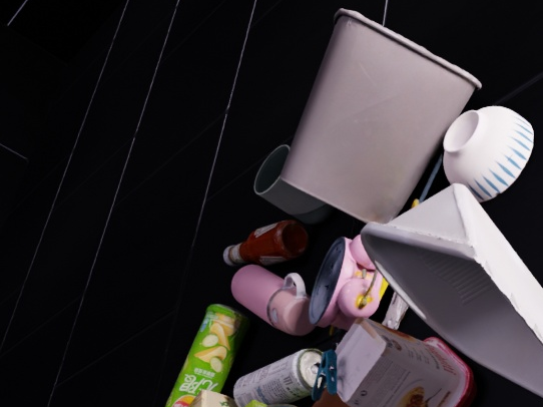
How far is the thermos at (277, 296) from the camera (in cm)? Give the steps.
Edge pixels: (232, 278), (314, 327)
Real span parallel to the image plane ≈ 13.7 cm
Span in the image = √((314 − 232)² + (327 − 278)²) = 96 px
Focal length ≈ 920 px
Distance = focal length × real span ÷ span in the image = 920 × 13.7 ÷ 96 = 131.3 cm
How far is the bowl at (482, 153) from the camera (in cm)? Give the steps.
Edge pixels: (488, 106), (488, 201)
Real span parallel to the image plane ≈ 11.2 cm
Span in the image = 201 − 106 = 95 px
Distance = focal length × real span ÷ span in the image = 920 × 11.2 ÷ 95 = 108.5 cm
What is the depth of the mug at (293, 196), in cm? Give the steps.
Edge pixels: (270, 152), (317, 223)
Real span parallel to the image plane ≈ 12.6 cm
Span in the image = √((317 − 270)² + (223 − 152)²) = 85 px
Distance = focal length × real span ÷ span in the image = 920 × 12.6 ÷ 85 = 136.4 cm
